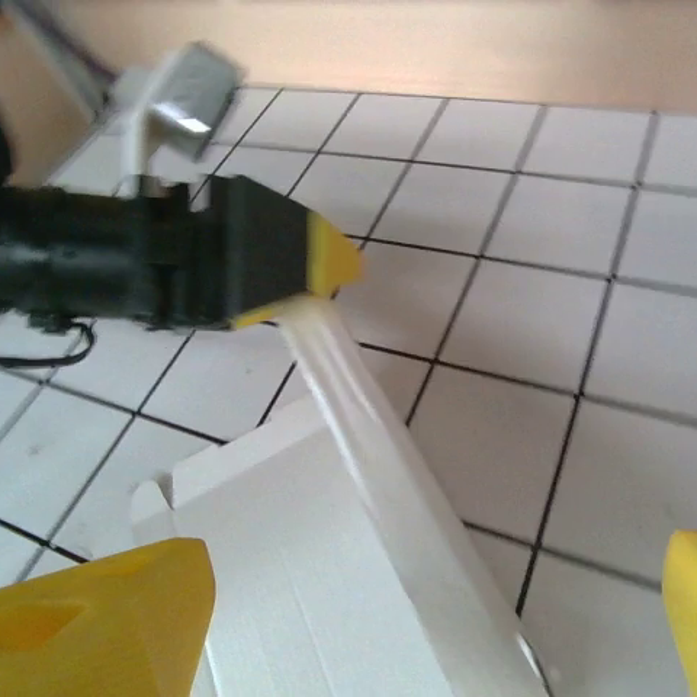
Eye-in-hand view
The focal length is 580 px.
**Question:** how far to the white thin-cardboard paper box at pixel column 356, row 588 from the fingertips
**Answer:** Around 25.1 centimetres, I'd say.

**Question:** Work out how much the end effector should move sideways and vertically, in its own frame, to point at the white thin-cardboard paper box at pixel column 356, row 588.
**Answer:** Move the gripper 4.0 centimetres to the left and 18.9 centimetres down.

